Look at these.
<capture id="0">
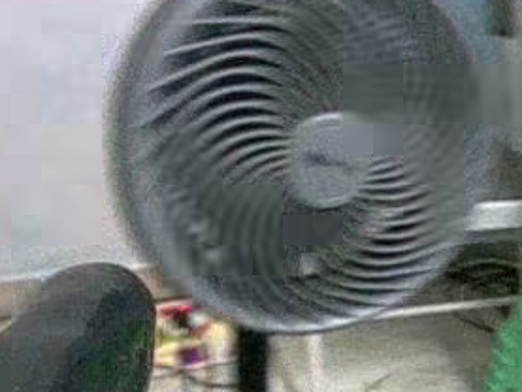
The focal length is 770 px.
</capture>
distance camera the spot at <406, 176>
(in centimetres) 51.6 centimetres.
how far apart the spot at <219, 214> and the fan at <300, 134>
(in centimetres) 7.1 centimetres.
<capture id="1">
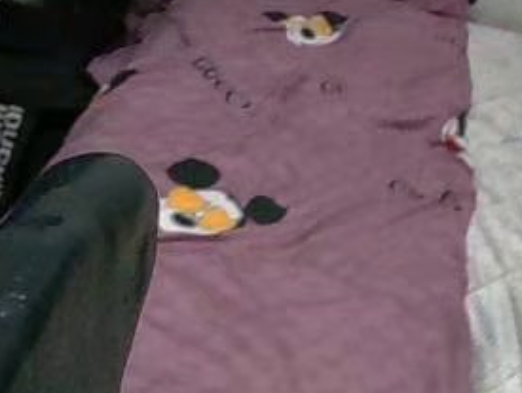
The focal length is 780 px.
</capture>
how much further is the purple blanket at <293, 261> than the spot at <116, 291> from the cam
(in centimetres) 59.1 centimetres.
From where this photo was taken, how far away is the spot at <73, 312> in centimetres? 7.5 centimetres.
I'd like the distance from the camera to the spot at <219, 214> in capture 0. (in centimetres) 49.1 centimetres.
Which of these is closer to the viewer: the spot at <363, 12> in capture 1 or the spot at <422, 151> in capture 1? The spot at <422, 151> in capture 1.
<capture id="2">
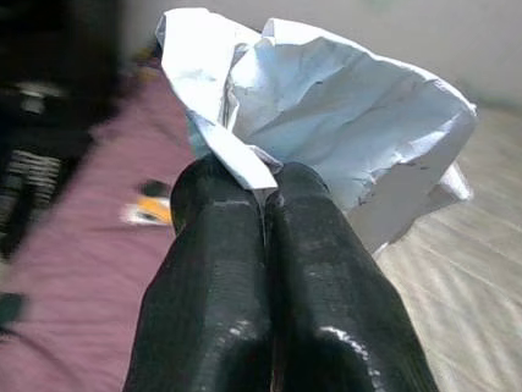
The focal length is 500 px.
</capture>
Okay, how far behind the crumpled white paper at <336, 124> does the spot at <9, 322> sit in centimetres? 41.4 centimetres.
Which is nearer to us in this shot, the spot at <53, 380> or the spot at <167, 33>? The spot at <167, 33>.
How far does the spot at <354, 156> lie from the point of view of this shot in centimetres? 11.4 centimetres.
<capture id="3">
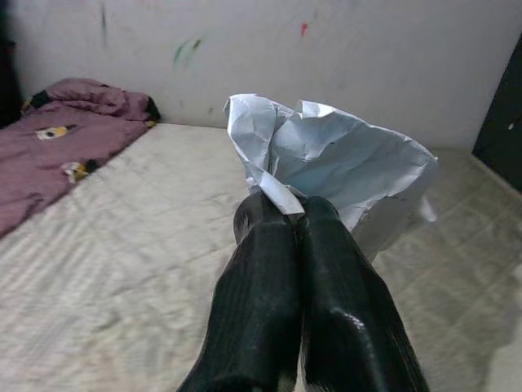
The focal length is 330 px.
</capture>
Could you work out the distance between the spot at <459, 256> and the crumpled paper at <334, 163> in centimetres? 74.2 centimetres.
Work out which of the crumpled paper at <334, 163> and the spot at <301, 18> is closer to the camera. The crumpled paper at <334, 163>.
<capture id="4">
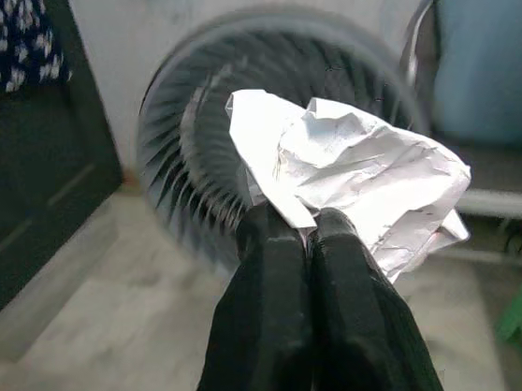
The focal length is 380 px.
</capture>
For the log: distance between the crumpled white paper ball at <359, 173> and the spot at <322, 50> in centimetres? 20.0 centimetres.
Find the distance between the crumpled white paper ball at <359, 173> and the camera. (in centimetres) 11.0 centimetres.
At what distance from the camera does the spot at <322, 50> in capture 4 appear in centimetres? 28.2 centimetres.
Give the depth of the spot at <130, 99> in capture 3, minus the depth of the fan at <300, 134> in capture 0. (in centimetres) 71.2 centimetres.
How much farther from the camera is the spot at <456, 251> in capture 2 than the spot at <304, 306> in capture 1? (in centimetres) 17.4 centimetres.
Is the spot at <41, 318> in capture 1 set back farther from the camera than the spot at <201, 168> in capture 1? No.
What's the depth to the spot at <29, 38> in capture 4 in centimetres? 92.7 centimetres.
